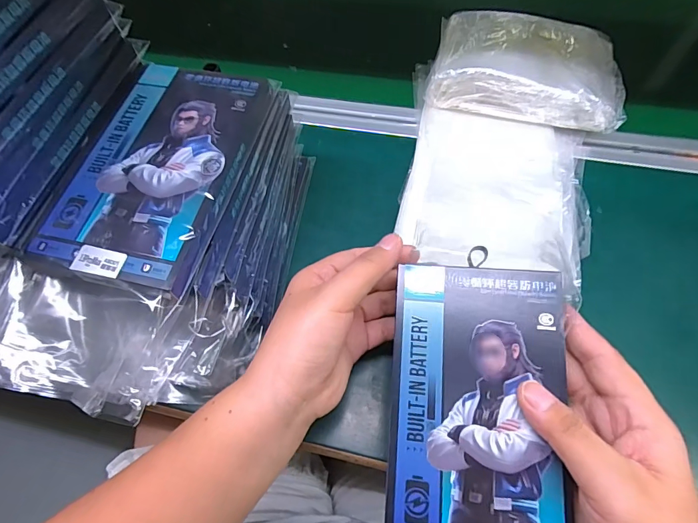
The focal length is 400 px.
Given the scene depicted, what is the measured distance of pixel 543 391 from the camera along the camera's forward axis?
0.715ft

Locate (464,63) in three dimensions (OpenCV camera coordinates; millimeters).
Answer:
(106, -183, 374)

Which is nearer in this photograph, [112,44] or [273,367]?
[273,367]

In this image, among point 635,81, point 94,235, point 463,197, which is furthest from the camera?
point 635,81

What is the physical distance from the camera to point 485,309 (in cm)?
24.0

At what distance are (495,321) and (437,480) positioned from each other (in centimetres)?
9.4

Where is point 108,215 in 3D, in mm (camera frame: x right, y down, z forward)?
(-137, -26, 220)

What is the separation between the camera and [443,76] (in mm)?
379

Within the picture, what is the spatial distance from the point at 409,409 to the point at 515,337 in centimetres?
7.4

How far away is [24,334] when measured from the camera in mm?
211

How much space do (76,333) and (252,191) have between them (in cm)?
14.1

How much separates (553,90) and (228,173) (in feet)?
0.994

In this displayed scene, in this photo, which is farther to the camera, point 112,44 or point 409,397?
point 112,44

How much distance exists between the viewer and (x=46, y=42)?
0.209 m

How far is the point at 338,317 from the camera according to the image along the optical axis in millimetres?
219

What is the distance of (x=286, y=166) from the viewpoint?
1.072 feet

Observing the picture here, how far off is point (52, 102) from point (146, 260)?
0.365ft

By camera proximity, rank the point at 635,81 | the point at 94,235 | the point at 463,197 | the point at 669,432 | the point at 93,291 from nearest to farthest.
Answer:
the point at 669,432 → the point at 94,235 → the point at 93,291 → the point at 463,197 → the point at 635,81

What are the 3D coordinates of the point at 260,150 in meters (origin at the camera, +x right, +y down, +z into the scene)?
(-0.063, -0.079, 0.277)

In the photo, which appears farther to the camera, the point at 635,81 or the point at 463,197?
the point at 635,81

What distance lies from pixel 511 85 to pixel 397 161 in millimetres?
121

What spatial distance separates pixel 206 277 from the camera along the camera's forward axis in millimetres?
230

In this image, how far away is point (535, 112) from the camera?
1.250ft
